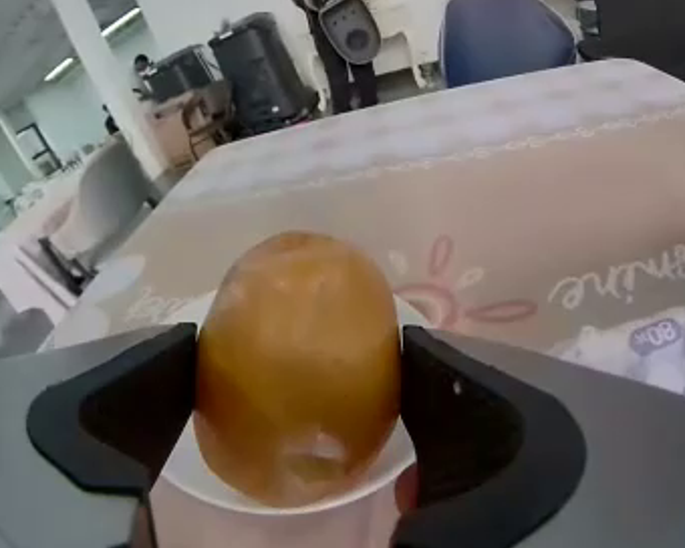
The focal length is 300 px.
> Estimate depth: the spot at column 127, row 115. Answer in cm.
208 centimetres
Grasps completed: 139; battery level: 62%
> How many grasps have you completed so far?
139 grasps
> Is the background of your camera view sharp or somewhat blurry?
Somewhat blurry
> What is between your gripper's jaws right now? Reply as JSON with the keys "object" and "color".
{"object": "rounded, shiny food-like item", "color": "orange-brown"}
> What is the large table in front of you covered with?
The table is covered with a printed tablecloth that has writing and a sun-like design on it.
